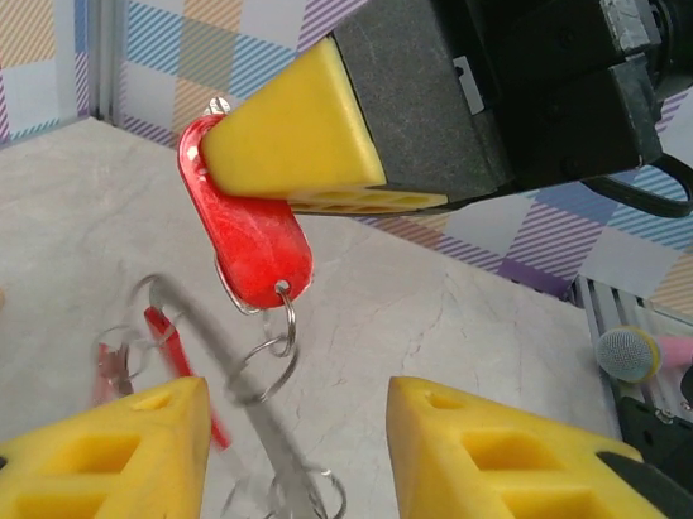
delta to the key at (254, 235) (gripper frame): left 1.0 cm, up 1.8 cm and forward 3.4 cm
